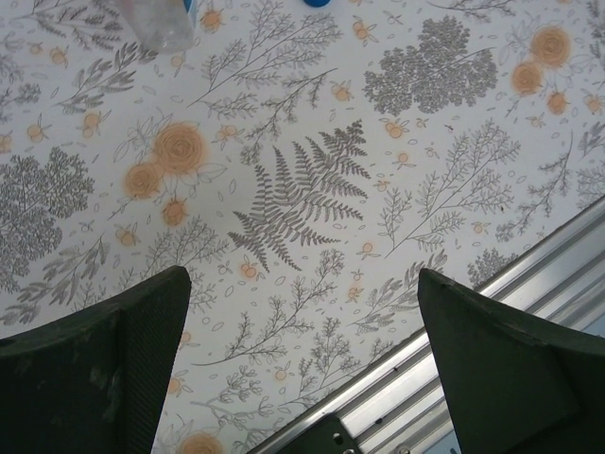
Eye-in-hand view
For this image, determine the depth of point (349, 43). Answer: About 13.3 inches.
Of point (44, 399) and point (302, 155), which one is farther from the camera? Answer: I'd go with point (302, 155).
How far do you reckon point (177, 299) is from point (349, 43)? Answer: Close to 11.7 inches.
Okay, point (177, 299) versus point (590, 54): which one's closer to the camera? Answer: It looks like point (177, 299) is nearer.
